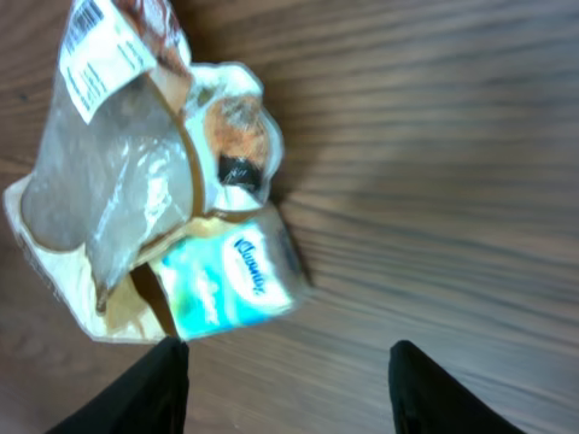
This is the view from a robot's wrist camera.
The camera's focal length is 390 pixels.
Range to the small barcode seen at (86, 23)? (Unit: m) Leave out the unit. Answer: 0.161
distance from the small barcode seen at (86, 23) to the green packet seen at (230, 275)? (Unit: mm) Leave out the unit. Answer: 124
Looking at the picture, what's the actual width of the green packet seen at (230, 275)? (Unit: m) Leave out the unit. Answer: 0.046
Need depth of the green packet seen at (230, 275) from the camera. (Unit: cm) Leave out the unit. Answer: 18.3
